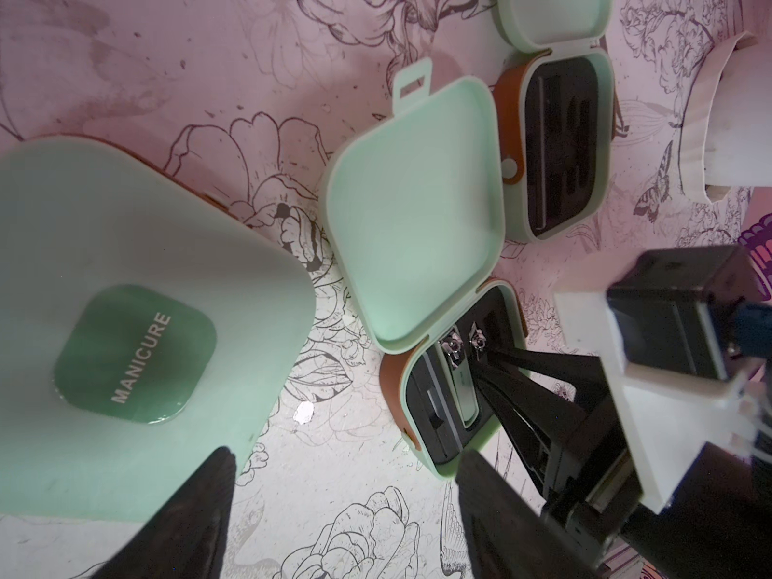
### Up or down, and how much, to bring the fingers in line with the closed case @ [52, 241] in the wrist camera picture? [millimeters] Answer in JSON. Positive means up.
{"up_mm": 57}

### How much left-right adjustment before the fingers are lined up with the closed case @ [52, 241]? [millimeters] Answer in JSON. Count right as positive.
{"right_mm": -82}

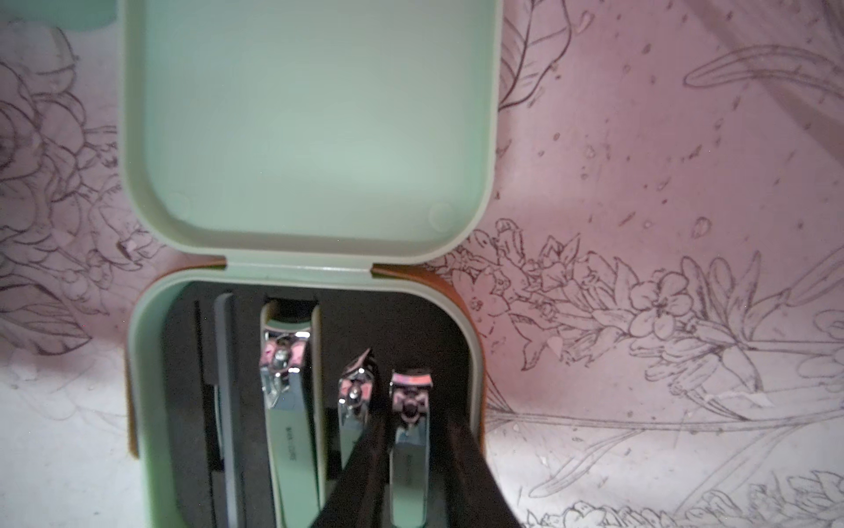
### Up or down, and how much, to bring the fingers in line with the open mint-green case @ [150, 412] in the wrist camera picture? [millimeters] Answer in JSON. Positive means up.
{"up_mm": 2}

### How much left-right adjustment before the fingers are lined up with the slanted clipper @ [354, 401]? [millimeters] Answer in JSON. Count right as positive.
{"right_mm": -20}

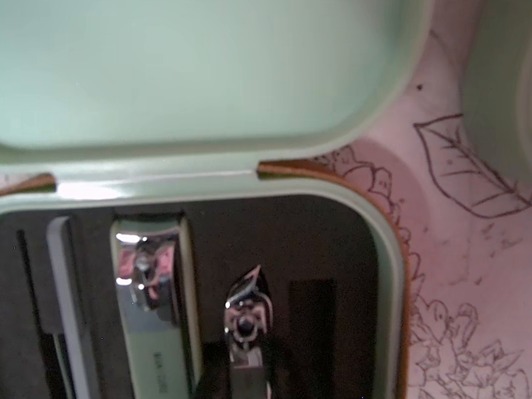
### Up or down, and how much, to bring the fingers in line with the larger clipper @ [160, 352] in the wrist camera picture? [millimeters] Answer in JSON. Count up as positive.
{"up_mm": 12}

### How much left-right adjustment before the fingers are lined up with the open case @ [392, 301]? [millimeters] Answer in JSON. Positive means right.
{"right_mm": 37}

